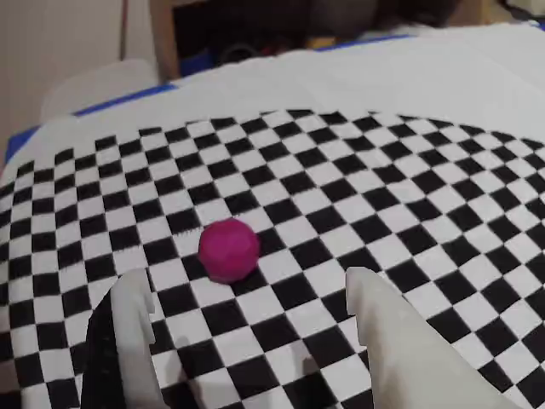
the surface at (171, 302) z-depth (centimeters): 24
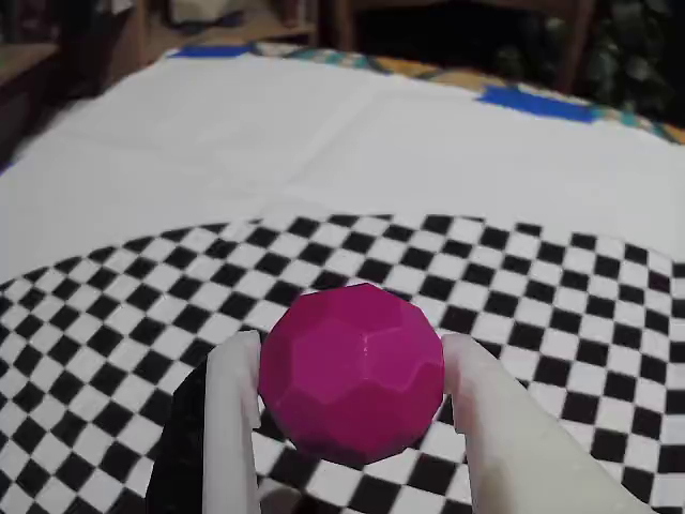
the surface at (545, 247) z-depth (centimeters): 38
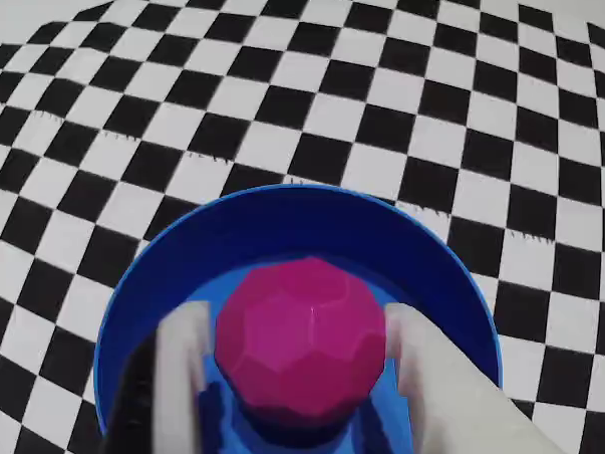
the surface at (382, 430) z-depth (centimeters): 15
